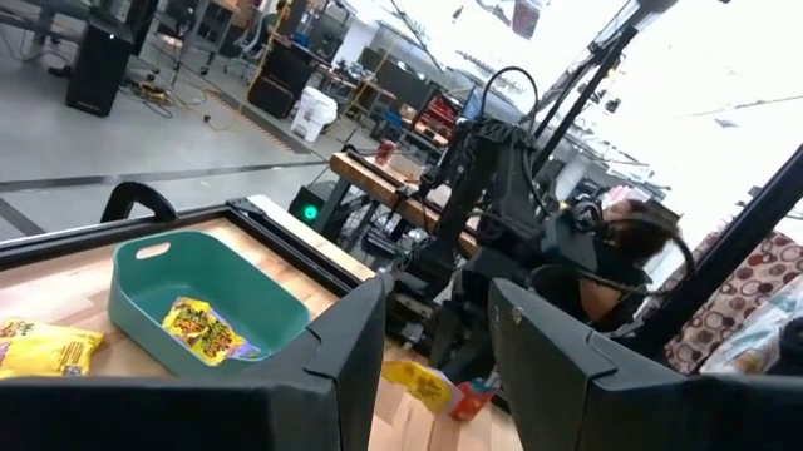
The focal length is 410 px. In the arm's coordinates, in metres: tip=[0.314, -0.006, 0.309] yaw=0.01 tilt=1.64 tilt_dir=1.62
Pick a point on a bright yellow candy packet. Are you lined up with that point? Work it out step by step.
Bright yellow candy packet: pixel (45, 350)
Where the gripper would land if lowered straight down: below the picture
Gap right in the picture ≈ -0.205 m
Gap up in the picture ≈ 0.219 m
Picture right, in the arm's axes = (cos(yaw), sin(yaw)) = (cos(0.01), sin(0.01)) = (1.000, 0.010)
Picture up, in the arm's axes = (-sin(yaw), cos(yaw)) = (-0.010, 1.000)
Move = gap right · picture right + gap up · picture up = -0.205 · (1.000, 0.010) + 0.219 · (-0.010, 1.000) = (-0.207, 0.217) m
Target = tip + move = (0.314, -0.006) + (-0.207, 0.217) = (0.107, 0.211) m
Distance to move = √((-0.207)² + 0.217²) = 0.300 m
Lined up (within 0.02 m)? 0.300 ≥ 0.02, so no
